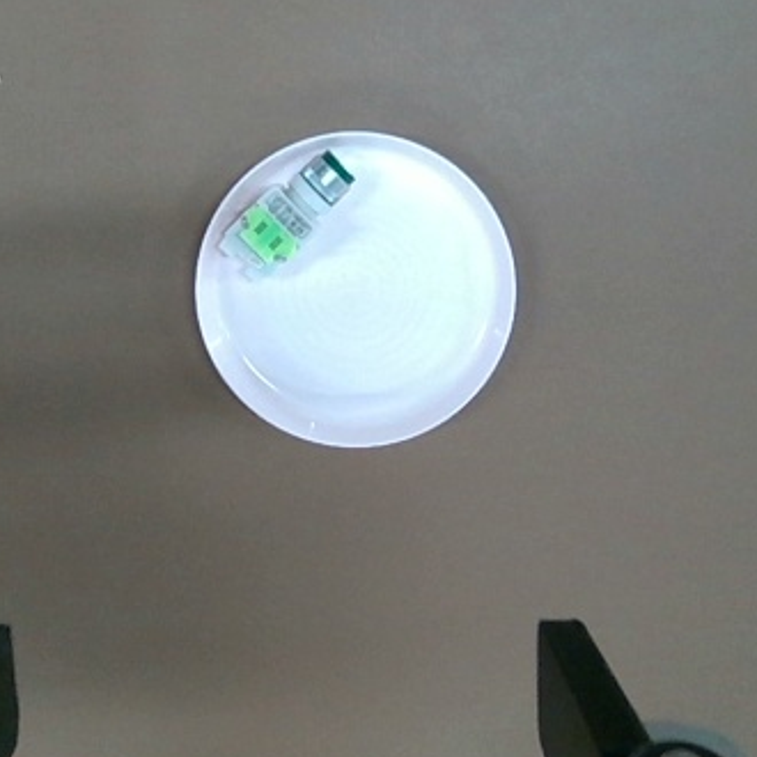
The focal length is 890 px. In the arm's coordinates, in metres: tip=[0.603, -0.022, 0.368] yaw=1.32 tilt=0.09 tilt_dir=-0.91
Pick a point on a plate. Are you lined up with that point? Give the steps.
Plate: pixel (368, 340)
Spot straight below the gripper: (346, 299)
Offset right in the picture ≈ 0.013 m
Offset up in the picture ≈ -0.025 m
Picture right, in the arm's axes = (cos(yaw), sin(yaw)) = (cos(1.32), sin(1.32)) = (0.248, 0.969)
Picture up, in the arm's axes = (-sin(yaw), cos(yaw)) = (-0.969, 0.248)
Move = offset right × picture right + offset up × picture up = 0.013 × (0.248, 0.969) + (-0.025) × (-0.969, 0.248) = (0.027, 0.006) m
Goal = tip + move = (0.603, -0.022) + (0.027, 0.006) = (0.630, -0.016) m
Distance to move = √(0.027² + 0.006²) = 0.028 m
Lined up (within 0.02 m)? 0.028 ≥ 0.02, so no
